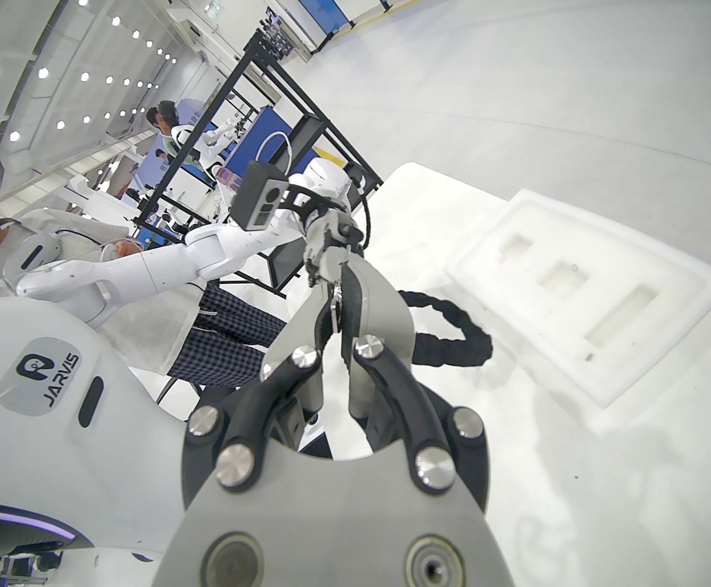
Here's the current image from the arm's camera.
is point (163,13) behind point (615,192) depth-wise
yes

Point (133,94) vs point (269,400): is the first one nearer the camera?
no

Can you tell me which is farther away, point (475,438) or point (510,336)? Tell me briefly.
Point (510,336), by depth.

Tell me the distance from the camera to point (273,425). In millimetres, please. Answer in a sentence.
I'd estimate 71 mm.

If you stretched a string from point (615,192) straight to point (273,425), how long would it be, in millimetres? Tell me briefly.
roughly 1376 mm

